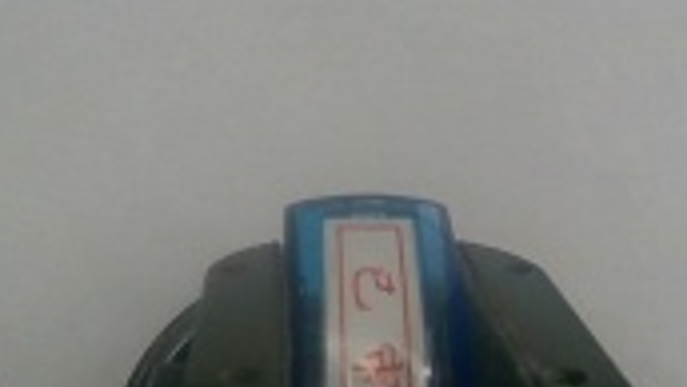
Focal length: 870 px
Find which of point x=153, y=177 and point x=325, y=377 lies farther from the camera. point x=153, y=177
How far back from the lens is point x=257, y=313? 8.7 cm
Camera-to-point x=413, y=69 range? 18.6 cm
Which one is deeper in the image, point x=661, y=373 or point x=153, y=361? point x=661, y=373
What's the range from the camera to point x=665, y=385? 16.2 cm
